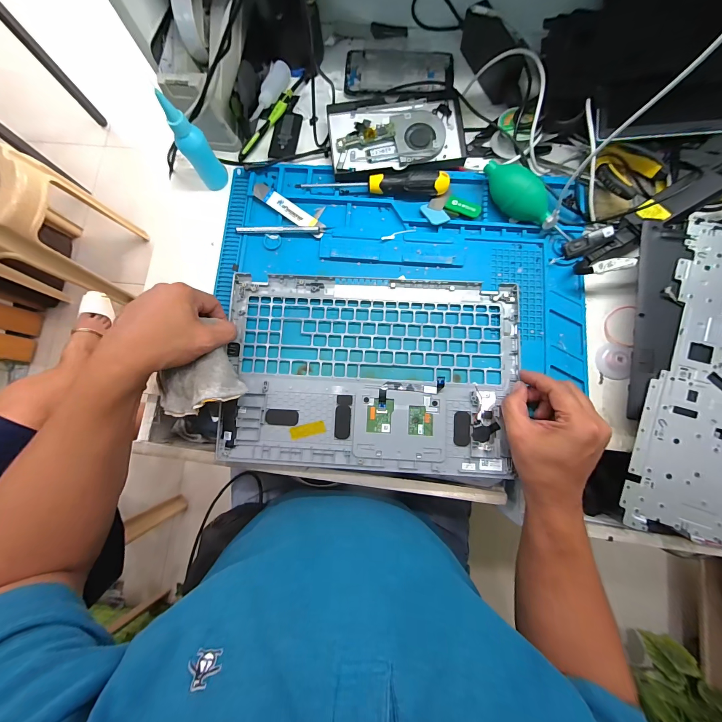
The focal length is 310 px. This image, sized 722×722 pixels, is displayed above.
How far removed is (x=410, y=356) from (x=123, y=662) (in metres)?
0.354

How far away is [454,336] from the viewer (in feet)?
1.275

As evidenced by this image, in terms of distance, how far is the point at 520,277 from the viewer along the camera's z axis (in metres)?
0.403

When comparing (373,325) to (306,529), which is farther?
(373,325)

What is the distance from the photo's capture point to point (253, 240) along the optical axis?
0.420 m

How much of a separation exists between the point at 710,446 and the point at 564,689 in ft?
0.934

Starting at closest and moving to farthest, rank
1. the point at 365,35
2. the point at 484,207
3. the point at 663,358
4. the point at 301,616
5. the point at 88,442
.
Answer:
the point at 301,616, the point at 88,442, the point at 663,358, the point at 484,207, the point at 365,35

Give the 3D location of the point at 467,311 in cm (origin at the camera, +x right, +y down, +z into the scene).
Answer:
(13.5, -6.4, 39.3)

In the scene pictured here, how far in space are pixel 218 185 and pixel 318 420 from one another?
14.07 inches

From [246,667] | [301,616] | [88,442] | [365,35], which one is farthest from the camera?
[365,35]

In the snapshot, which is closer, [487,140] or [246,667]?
[246,667]

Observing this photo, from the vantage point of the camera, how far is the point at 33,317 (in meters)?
1.196

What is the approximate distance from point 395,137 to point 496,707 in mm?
569

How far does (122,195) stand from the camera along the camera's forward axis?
4.799 feet

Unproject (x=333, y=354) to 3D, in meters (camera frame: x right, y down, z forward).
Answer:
(-0.035, -0.008, 0.391)

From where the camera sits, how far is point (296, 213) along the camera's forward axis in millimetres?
418

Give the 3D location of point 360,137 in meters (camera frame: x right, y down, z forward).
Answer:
(-0.001, -0.303, 0.419)

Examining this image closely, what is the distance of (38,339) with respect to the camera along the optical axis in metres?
1.231

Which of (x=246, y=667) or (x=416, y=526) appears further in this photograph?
(x=416, y=526)

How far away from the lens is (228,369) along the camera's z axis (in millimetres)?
350

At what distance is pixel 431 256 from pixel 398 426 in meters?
0.222

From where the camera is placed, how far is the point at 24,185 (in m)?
0.820

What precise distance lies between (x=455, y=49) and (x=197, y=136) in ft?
1.310
